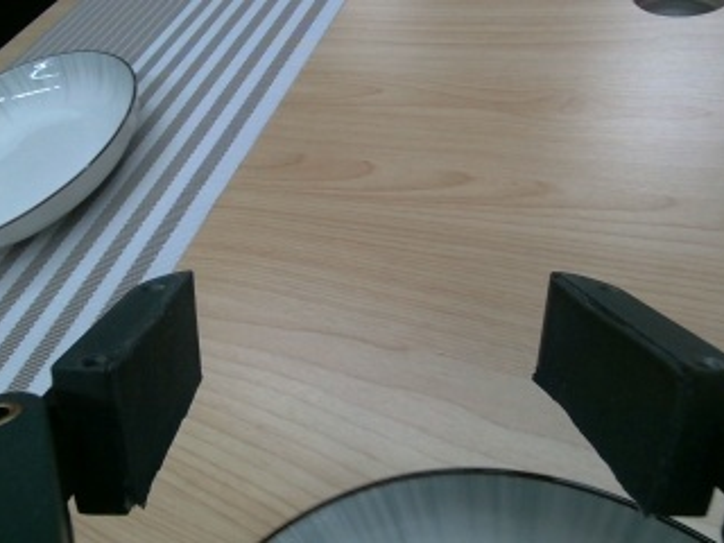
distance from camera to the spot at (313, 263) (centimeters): 22.8
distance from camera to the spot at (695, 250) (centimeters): 19.8
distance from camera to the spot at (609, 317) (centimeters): 8.1
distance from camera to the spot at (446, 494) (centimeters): 12.7
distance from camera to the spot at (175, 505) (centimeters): 17.5
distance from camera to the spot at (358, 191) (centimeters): 24.9
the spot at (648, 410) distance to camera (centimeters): 7.2
